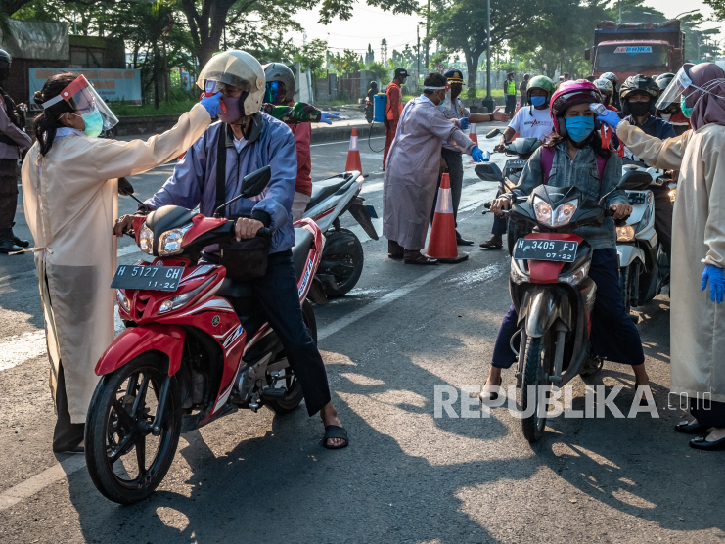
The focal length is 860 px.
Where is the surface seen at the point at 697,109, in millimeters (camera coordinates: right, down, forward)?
(1603, -781, 4090)

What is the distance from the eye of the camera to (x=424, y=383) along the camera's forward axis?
507cm

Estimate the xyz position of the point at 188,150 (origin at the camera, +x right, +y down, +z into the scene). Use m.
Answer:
(-0.82, -0.58, 4.08)

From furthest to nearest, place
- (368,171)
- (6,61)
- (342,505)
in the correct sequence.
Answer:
(368,171)
(6,61)
(342,505)

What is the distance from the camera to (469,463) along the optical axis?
400cm

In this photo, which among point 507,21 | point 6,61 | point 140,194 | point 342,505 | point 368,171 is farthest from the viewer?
point 507,21

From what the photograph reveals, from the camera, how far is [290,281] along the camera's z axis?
3966mm

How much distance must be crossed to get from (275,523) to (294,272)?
1.16 metres

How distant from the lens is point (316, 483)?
12.5 feet

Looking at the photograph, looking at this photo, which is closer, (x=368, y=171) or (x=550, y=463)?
(x=550, y=463)

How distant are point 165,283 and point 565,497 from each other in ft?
6.21

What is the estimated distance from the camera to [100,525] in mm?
3426

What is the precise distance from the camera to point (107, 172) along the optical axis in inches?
151

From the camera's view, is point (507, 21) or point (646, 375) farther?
point (507, 21)

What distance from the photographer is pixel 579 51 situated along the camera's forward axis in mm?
77871

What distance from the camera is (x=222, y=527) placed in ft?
11.2

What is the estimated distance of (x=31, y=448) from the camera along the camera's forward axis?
13.7 feet

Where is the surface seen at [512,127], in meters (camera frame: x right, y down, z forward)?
(1.47, -1.41, 8.40)

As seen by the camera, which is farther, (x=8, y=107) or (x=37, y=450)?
(x=8, y=107)

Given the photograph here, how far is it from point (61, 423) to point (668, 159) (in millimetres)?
3249

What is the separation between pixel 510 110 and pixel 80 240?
3395 centimetres

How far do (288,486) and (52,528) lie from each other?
969mm

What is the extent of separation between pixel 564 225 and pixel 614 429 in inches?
44.0
